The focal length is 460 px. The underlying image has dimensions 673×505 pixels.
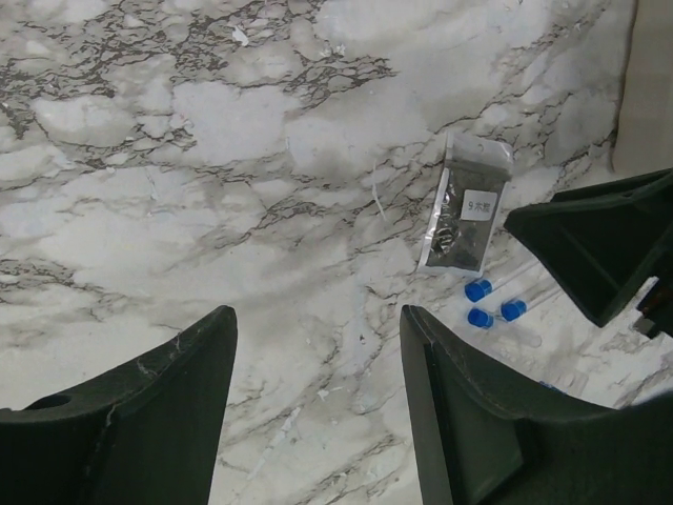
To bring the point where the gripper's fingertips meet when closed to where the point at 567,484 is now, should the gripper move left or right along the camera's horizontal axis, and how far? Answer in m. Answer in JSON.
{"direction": "right", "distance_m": 0.031}

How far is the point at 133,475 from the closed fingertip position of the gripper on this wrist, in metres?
0.083

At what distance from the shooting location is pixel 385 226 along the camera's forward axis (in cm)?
29.3

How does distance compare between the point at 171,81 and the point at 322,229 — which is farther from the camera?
the point at 322,229

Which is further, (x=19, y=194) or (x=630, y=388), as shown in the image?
(x=630, y=388)

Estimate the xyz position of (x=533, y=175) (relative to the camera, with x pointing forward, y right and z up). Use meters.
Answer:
(0.335, 0.146, 0.057)

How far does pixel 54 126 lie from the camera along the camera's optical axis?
0.675 feet

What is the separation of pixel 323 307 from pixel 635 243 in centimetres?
17.3

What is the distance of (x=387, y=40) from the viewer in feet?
0.853

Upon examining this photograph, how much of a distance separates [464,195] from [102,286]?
0.224 m

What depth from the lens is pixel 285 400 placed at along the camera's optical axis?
29.8 centimetres

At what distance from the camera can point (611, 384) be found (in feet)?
1.511

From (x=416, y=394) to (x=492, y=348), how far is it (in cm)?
27.3

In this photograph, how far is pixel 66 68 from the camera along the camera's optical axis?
202 millimetres

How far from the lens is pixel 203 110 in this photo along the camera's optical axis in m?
0.230

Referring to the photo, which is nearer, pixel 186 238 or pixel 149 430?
pixel 149 430

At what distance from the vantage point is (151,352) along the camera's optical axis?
4.00 inches

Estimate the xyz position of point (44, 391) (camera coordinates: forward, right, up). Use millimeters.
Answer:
(235, -151, -72)

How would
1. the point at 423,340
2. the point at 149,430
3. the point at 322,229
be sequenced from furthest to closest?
the point at 322,229, the point at 423,340, the point at 149,430

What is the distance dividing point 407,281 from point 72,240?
20.1 centimetres

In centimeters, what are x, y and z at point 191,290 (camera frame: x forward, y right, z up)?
(25.3, -8.0, -2.1)

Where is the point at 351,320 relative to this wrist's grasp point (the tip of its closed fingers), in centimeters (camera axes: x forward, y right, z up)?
(15.4, 1.5, -2.4)

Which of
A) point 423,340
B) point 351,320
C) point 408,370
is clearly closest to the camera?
point 423,340

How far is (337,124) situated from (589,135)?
0.704 feet

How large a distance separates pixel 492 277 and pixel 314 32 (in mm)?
215

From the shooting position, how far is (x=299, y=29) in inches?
9.39

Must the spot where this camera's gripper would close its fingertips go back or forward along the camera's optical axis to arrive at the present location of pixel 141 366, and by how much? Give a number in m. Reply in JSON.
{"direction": "back", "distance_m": 0.057}
